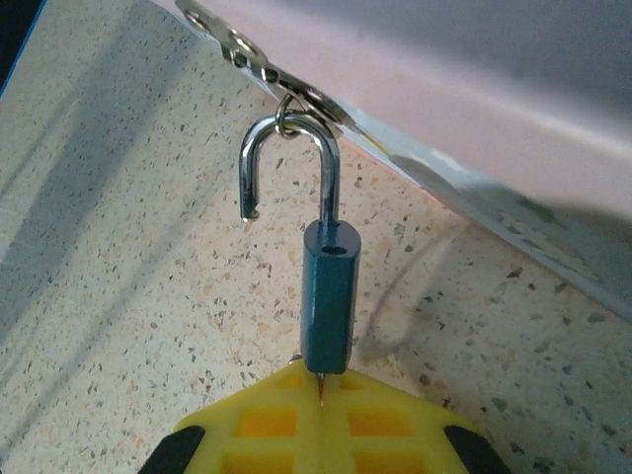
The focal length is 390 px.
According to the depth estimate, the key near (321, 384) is 7.9 cm from the camera.
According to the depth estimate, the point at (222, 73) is 17.8 cm from the camera.
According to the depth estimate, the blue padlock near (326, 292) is 7.1 cm from the camera.
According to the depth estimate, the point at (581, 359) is 7.5 cm from the camera.
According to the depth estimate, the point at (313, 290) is 7.1 cm from the camera.
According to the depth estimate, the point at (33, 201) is 27.5 cm from the camera.
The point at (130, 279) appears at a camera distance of 17.4 cm.
